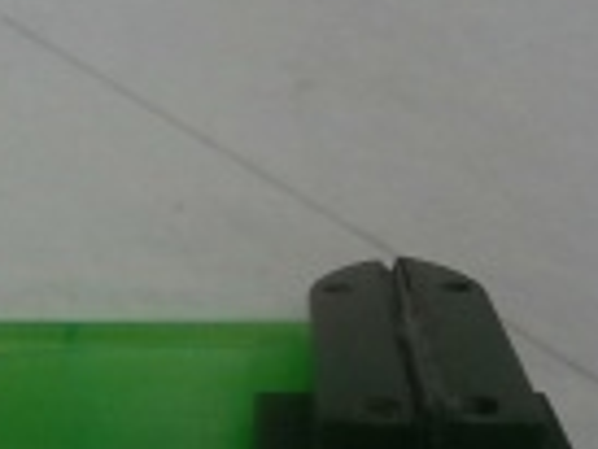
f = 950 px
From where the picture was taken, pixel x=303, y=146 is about 0.13 meters away.
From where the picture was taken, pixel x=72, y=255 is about 0.12 meters away.
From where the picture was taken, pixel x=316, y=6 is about 0.13 meters away.
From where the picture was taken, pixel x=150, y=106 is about 0.13 meters away.
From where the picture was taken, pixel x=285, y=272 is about 0.12 meters away.
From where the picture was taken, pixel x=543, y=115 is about 0.13 meters away.
